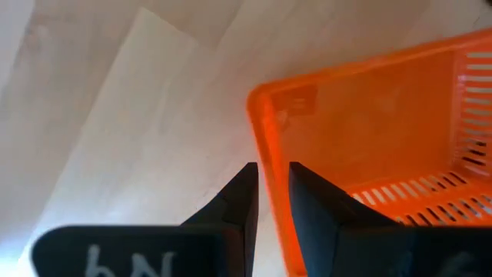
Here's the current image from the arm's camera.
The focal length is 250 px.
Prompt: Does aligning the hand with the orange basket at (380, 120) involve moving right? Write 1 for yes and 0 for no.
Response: 1

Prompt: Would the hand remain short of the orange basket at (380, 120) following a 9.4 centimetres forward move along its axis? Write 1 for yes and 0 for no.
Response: 0

